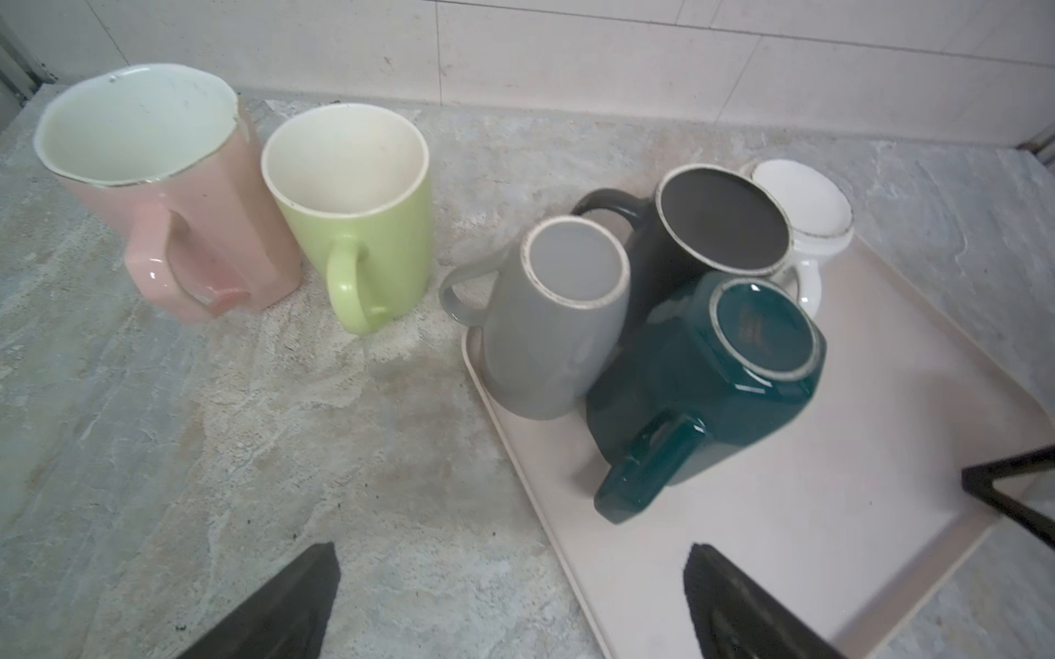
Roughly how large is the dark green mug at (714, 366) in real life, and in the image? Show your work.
Real size ≈ 12.5 cm
Edges: (594, 439), (804, 313)
Size in pixels = √((804 - 594)² + (439 - 313)²) = 245 px
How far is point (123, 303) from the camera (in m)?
0.255
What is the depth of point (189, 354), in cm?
24.3
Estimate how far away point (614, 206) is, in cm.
22.4
